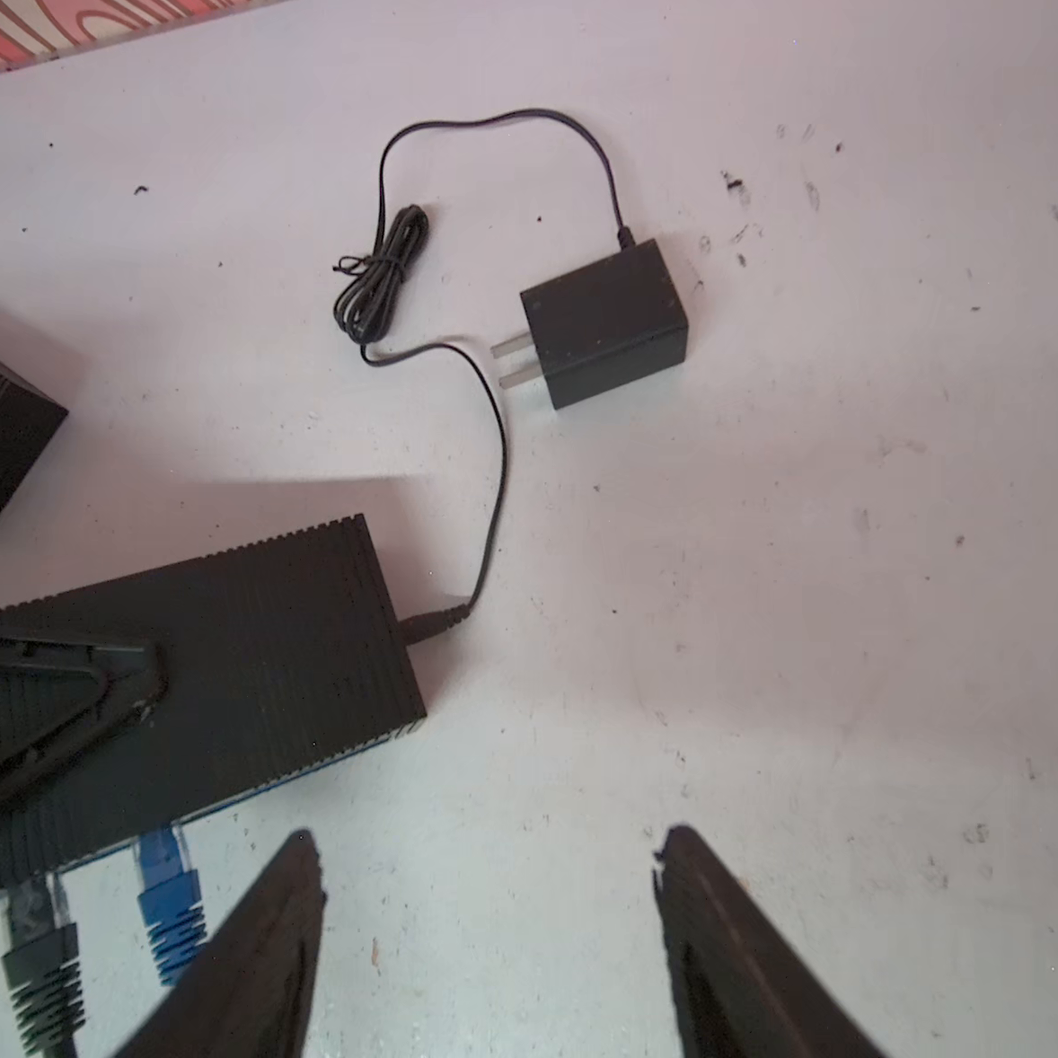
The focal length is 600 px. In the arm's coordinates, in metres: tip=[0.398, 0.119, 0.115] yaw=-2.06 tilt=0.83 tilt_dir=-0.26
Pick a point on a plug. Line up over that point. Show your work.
Plug: at (607, 322)
Where the gripper would land: (558, 800)
Gap right in the image ≈ 0.027 m
Gap up in the image ≈ 0.138 m
Image right, in the arm's axes = (cos(yaw), sin(yaw)) = (cos(-2.06), sin(-2.06)) = (-0.470, -0.883)
Image up, in the arm's axes = (-sin(yaw), cos(yaw)) = (0.883, -0.470)
Move = gap right × image right + gap up × image up = 0.027 × (-0.470, -0.883) + 0.138 × (0.883, -0.470) = (0.109, -0.089) m
Target = tip + move = (0.398, 0.119) + (0.109, -0.089) = (0.507, 0.030) m
Length of the move = √(0.109² + (-0.089)²) = 0.141 m
Lined up before moving (within 0.02 m)? 0.141 ≥ 0.02, so no
